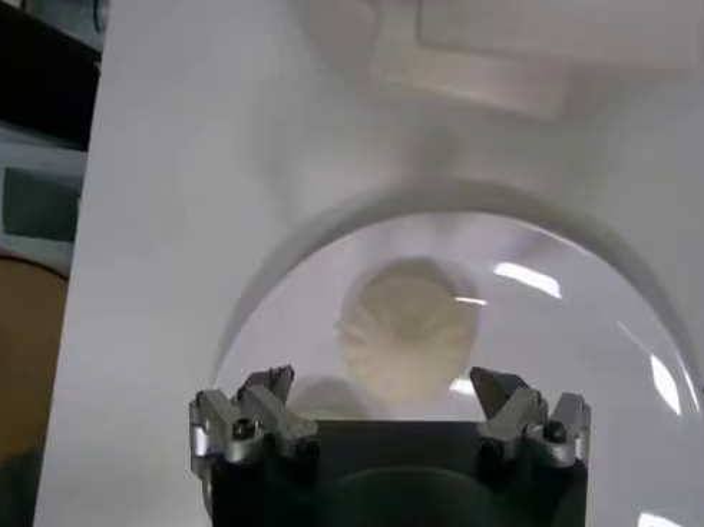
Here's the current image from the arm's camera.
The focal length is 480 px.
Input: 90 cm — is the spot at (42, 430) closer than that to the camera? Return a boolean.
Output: false
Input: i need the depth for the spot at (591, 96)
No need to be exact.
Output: About 32 cm from the camera.
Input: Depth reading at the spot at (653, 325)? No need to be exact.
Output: Somewhere near 30 cm.
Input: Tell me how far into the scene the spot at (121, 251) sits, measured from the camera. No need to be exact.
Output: I'd estimate 34 cm.
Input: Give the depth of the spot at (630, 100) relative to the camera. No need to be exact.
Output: I'd estimate 32 cm.
